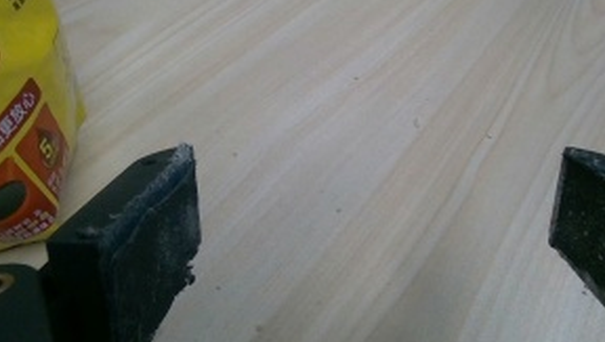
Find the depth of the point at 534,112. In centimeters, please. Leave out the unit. 18.7
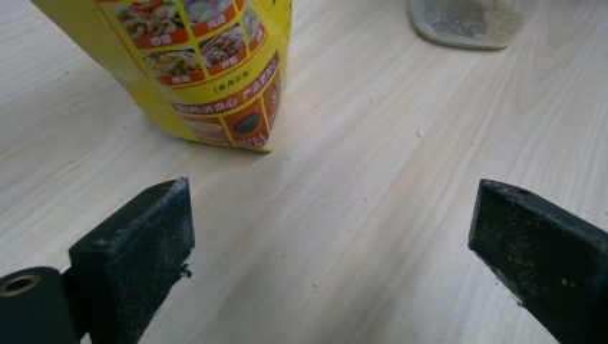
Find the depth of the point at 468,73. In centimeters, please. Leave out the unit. 19.7
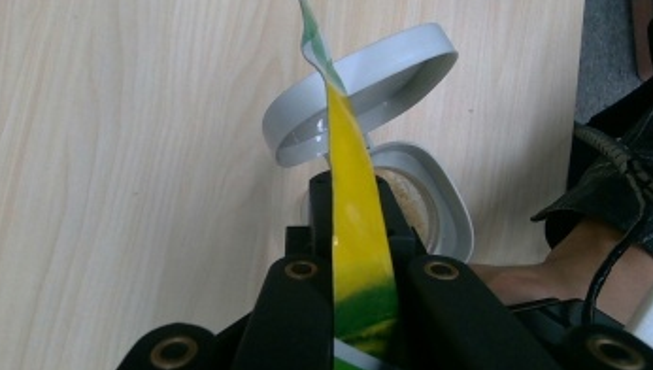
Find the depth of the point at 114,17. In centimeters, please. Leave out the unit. 29.3
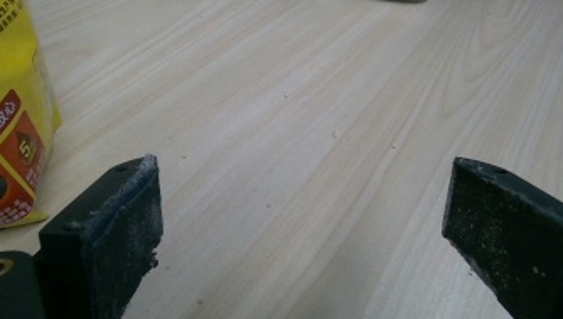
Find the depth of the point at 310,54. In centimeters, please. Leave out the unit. 21.6
